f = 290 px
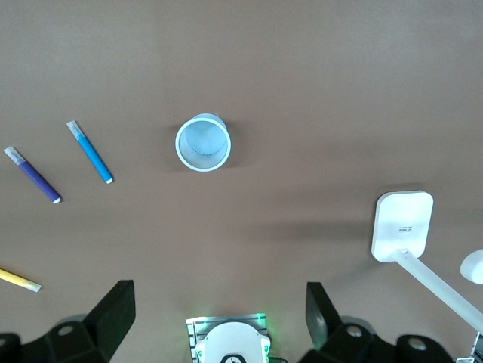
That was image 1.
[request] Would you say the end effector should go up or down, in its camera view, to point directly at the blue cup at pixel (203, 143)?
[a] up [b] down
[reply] [a]
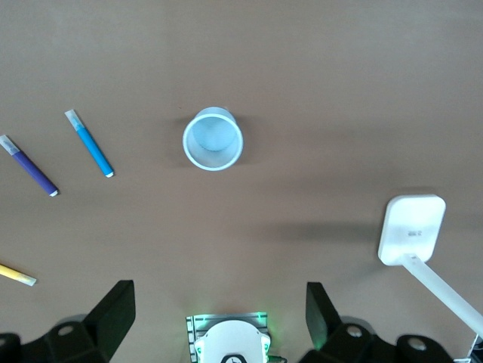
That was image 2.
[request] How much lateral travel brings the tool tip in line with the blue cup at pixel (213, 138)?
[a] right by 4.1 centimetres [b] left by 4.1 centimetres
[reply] [b]
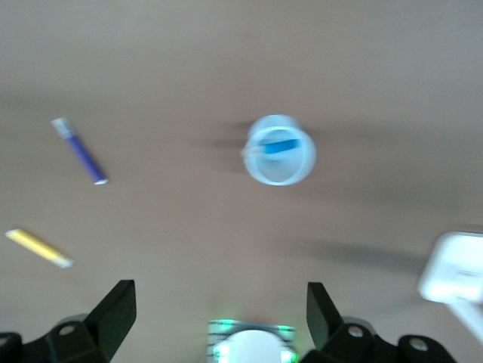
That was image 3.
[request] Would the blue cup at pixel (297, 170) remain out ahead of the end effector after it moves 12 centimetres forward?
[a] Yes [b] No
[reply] [a]
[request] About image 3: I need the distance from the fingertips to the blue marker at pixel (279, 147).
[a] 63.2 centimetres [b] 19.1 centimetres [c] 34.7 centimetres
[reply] [c]
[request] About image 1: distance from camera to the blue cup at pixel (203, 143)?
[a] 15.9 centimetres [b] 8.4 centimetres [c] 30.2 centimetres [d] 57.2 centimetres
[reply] [d]
